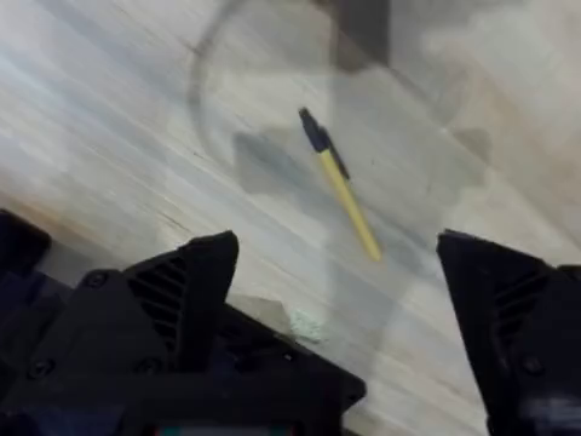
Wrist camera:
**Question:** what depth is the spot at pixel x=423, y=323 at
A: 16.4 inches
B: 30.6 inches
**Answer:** A

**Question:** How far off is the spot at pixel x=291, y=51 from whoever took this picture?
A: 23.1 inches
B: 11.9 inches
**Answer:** B

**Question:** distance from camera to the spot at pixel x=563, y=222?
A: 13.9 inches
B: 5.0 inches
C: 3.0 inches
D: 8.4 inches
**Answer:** A

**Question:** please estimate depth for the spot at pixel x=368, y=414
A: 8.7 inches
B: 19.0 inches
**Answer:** B

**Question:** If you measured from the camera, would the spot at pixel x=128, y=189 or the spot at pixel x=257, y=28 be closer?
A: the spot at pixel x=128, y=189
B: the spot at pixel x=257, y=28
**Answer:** B

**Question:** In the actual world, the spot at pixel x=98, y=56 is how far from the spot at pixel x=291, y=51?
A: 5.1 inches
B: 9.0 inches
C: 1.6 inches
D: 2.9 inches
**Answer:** A

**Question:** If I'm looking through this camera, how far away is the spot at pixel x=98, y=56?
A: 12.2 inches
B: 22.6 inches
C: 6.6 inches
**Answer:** A

